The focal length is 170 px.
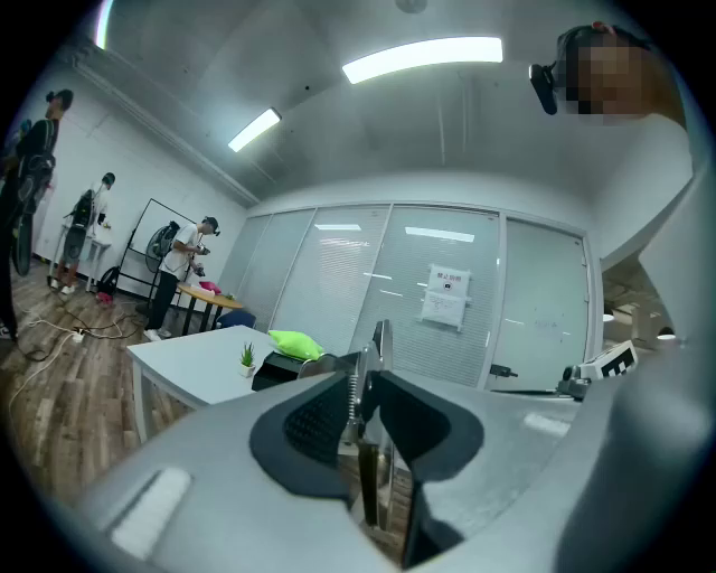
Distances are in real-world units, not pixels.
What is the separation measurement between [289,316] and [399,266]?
1.291 m

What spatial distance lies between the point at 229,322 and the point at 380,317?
136.7 centimetres

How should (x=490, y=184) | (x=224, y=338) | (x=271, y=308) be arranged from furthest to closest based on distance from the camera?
1. (x=271, y=308)
2. (x=490, y=184)
3. (x=224, y=338)

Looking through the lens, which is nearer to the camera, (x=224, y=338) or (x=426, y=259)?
(x=224, y=338)

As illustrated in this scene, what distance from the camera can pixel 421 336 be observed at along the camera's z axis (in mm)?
1225

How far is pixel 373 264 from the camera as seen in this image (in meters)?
1.562

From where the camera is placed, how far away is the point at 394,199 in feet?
5.511

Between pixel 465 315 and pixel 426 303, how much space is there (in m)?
0.310

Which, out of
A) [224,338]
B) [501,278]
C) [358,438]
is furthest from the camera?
[501,278]

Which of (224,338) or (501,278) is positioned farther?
(501,278)

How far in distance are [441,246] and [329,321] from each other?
1222 mm

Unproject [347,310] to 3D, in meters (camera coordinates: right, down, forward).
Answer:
(-0.119, 0.202, 1.529)

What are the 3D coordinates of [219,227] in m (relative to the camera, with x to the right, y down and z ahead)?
(-2.785, -1.210, 2.664)

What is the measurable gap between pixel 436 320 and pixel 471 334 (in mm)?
278

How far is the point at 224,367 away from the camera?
50.3cm

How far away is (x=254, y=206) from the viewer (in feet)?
10.057

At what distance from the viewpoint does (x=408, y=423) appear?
0.236 ft

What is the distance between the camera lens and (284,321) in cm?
179.1

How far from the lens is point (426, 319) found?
124.3 cm

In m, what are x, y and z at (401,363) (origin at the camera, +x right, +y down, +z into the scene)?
(0.315, 0.578, 1.224)

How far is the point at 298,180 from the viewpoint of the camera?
2629 mm

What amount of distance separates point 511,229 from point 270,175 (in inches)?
149.41

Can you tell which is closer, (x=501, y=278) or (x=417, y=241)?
(x=501, y=278)
